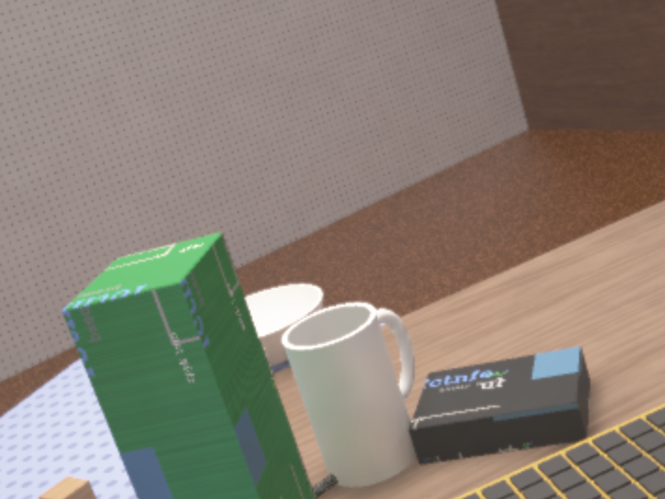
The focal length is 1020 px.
> From this vantage point, how far off is the box at x=503, y=406, in mm?
676mm
> What's the camera's distance to the block at x=68, y=498, in mm?
768mm
> Check which of the surface at x=537, y=335 and the surface at x=86, y=327 is farther from the camera.
the surface at x=537, y=335
> Find the distance between the surface at x=555, y=410 and the camera. In mm, please.
656mm
> What's the 3D distance the block at x=68, y=498 to the box at x=503, y=406, in mm?
324mm
